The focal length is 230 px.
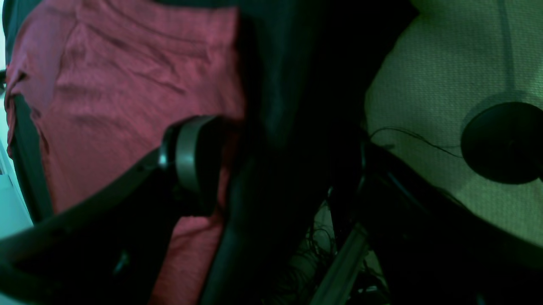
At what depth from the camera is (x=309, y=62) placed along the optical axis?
0.374 feet

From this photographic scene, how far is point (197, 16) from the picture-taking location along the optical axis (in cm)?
12.7

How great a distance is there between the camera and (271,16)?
0.110m

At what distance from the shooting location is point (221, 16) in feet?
0.386

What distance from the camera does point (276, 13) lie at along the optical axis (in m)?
0.109

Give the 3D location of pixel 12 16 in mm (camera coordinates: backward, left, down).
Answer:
(-348, 401, -211)

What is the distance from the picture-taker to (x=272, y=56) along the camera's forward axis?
11.6 cm

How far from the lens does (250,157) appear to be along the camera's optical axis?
13.5 cm

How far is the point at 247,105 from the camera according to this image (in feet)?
0.416

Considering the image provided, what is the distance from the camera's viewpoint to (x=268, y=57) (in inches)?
4.59
